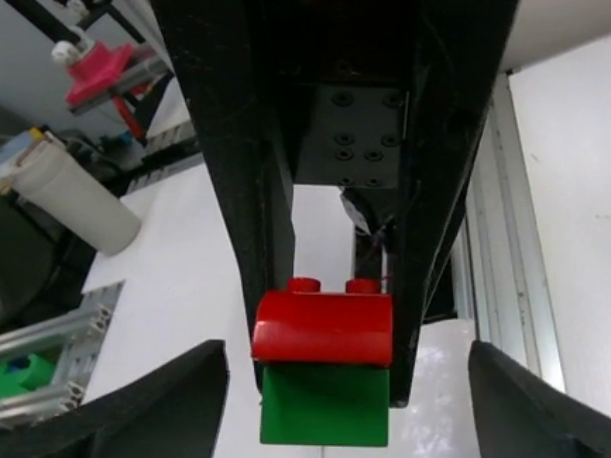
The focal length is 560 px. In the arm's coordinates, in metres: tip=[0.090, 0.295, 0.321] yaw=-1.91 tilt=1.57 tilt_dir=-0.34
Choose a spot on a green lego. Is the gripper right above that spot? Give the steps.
Green lego: at (325, 406)
Spot straight below the gripper: (346, 353)
Offset right in the picture: about -0.002 m
Offset up in the picture: about -0.018 m
Picture right, in the arm's axes = (cos(yaw), sin(yaw)) = (cos(-1.91), sin(-1.91)) = (-0.333, -0.943)
Picture up, in the arm's axes = (-sin(yaw), cos(yaw)) = (0.943, -0.333)
Move = offset right * picture right + offset up * picture up = -0.002 * (-0.333, -0.943) + (-0.018) * (0.943, -0.333) = (-0.016, 0.008) m
New position = tip + move = (0.090, 0.295) + (-0.016, 0.008) = (0.074, 0.303) m
Length of the move = sqrt((-0.016)^2 + 0.008^2) = 0.018 m
Lined up (within 0.02 m)? 0.018 < 0.02, so yes
